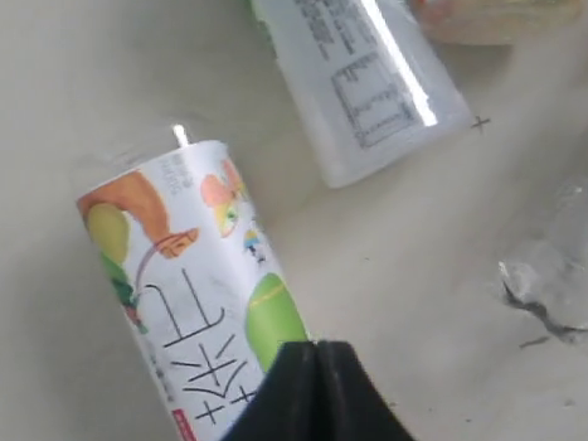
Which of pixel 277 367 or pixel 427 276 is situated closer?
pixel 277 367

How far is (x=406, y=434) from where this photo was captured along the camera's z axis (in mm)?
82

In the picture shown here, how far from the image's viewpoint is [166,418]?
12.02 inches

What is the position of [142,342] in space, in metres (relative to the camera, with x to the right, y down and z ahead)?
(-0.059, 0.047, 0.243)

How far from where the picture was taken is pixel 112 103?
0.992 feet

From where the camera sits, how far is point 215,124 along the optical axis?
0.973 feet

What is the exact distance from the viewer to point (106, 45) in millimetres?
302

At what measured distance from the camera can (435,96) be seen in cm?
23.1

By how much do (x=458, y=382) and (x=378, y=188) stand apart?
9.8cm

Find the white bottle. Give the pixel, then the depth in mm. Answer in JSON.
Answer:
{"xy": [349, 54], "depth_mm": 229}

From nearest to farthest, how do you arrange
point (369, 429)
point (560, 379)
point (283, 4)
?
point (369, 429) < point (283, 4) < point (560, 379)

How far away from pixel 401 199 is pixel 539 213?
0.206 ft

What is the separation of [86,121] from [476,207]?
190 mm

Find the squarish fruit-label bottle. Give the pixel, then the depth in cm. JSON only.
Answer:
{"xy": [185, 295], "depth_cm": 23.6}

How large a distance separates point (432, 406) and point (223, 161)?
5.90 inches

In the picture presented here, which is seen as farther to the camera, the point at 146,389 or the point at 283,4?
the point at 146,389

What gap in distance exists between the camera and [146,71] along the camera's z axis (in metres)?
0.300

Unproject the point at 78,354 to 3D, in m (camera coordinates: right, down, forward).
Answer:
(-0.105, 0.066, 0.309)

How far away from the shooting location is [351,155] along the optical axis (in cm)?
23.1
